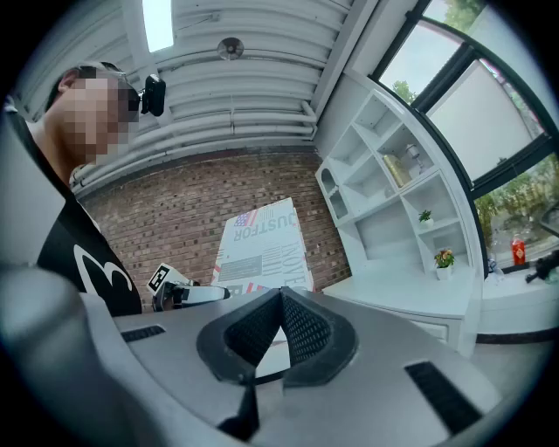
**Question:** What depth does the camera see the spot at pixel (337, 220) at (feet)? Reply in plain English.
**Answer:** The distance between the lens and the spot at pixel (337, 220) is 4 feet.

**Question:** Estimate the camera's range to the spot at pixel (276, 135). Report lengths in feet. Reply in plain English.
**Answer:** Seen from the camera, the spot at pixel (276, 135) lies at a depth of 5 feet.

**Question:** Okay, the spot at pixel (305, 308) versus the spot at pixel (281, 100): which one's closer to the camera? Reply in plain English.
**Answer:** Depth-wise, of the spot at pixel (305, 308) and the spot at pixel (281, 100), the nearer is the spot at pixel (305, 308).

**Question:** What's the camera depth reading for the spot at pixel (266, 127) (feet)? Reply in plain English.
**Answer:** The spot at pixel (266, 127) has a depth from the camera of 4 feet.

